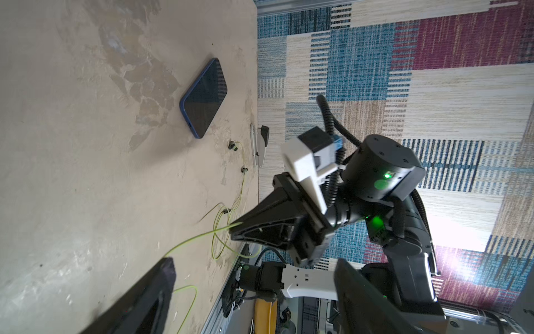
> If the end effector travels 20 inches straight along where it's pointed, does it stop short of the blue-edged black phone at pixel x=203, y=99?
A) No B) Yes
A) No
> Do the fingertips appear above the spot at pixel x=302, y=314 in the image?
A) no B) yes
B) yes
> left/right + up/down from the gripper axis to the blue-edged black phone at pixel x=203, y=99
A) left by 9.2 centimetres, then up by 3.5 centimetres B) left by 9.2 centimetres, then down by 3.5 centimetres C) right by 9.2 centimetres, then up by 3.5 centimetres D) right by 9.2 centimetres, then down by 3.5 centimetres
A) left by 9.2 centimetres, then up by 3.5 centimetres
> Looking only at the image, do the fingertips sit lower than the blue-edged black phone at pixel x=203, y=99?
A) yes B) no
A) yes
